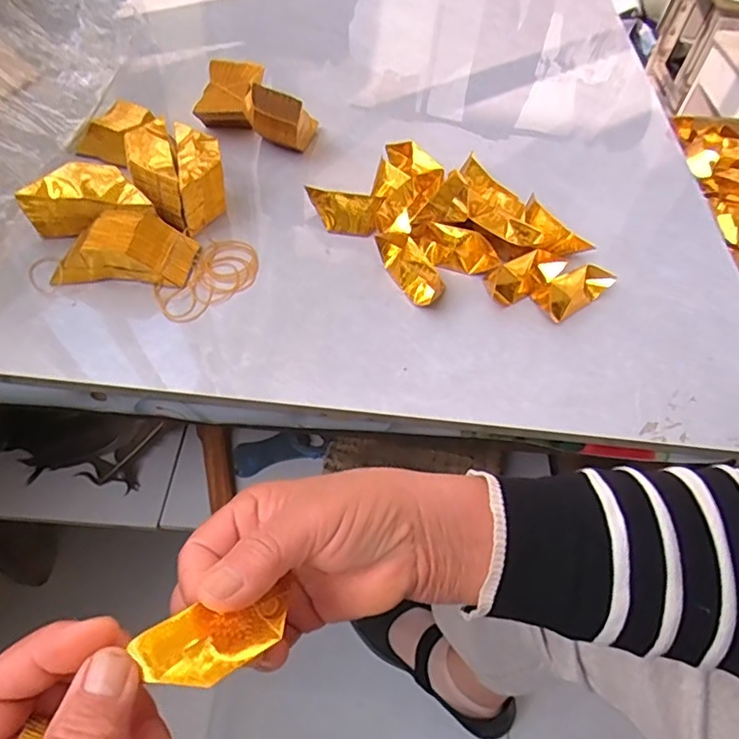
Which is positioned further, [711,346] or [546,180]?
[546,180]

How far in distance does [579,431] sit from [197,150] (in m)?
0.338

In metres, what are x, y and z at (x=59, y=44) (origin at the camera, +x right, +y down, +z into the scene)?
(-0.255, -0.267, 0.475)

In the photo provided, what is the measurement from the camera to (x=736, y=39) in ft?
4.290

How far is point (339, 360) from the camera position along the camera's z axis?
0.378m

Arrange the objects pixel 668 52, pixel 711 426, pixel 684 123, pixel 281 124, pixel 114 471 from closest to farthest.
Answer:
pixel 711 426
pixel 281 124
pixel 114 471
pixel 684 123
pixel 668 52

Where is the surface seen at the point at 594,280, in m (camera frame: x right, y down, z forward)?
(0.169, -0.067, 0.432)

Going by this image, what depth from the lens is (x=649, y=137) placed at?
59.9cm

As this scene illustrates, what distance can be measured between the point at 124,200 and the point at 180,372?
0.136 meters

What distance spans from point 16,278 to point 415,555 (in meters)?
0.335

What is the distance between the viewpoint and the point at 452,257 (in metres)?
0.439

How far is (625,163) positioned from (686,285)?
0.566ft

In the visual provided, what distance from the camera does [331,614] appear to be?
284 millimetres

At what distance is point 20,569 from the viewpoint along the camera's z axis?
2.392ft

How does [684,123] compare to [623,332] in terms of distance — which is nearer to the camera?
[623,332]

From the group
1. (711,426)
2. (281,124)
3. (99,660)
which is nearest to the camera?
(99,660)

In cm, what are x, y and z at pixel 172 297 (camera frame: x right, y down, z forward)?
(-13.7, -5.0, 40.0)

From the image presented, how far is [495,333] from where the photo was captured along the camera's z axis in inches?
15.87

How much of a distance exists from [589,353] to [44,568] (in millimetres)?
736

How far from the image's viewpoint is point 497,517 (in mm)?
281

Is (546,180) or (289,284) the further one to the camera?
(546,180)

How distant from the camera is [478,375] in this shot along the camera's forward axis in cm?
38.0

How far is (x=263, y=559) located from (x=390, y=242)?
275 millimetres
